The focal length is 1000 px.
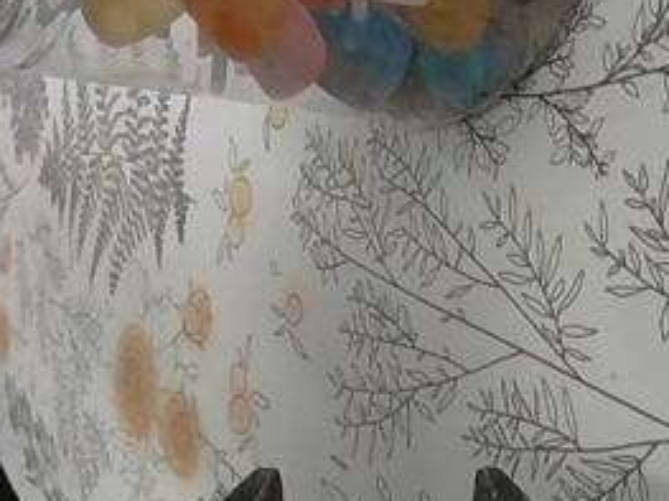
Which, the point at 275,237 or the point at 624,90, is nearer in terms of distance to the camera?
the point at 624,90

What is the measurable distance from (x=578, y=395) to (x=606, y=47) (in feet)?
0.196

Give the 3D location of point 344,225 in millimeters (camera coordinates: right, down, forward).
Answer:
(3, -6, 238)

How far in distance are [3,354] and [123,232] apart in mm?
169

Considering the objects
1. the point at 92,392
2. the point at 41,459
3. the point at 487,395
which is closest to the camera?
the point at 487,395

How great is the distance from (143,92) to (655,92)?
220 millimetres

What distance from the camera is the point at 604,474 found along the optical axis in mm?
166

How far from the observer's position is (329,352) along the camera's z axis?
0.242 m

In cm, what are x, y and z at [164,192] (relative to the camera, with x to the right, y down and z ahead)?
(-5.5, -1.8, 33.1)

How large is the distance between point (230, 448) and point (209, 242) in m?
0.061

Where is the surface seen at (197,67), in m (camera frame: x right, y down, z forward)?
(-0.021, -0.028, 0.158)

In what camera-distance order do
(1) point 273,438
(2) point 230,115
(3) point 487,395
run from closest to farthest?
1. (3) point 487,395
2. (1) point 273,438
3. (2) point 230,115

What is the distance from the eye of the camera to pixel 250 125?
28.0 centimetres

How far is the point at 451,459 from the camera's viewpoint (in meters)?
0.201

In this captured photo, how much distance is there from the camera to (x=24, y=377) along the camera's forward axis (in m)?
0.462

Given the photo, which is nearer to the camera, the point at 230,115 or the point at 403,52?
the point at 403,52

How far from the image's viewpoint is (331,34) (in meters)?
0.161

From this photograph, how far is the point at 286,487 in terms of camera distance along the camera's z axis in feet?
0.846

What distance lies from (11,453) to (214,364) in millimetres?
233

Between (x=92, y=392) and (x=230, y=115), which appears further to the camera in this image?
(x=92, y=392)

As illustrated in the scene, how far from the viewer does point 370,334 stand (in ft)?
0.749

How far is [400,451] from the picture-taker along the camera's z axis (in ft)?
0.708

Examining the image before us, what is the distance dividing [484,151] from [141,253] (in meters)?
0.176
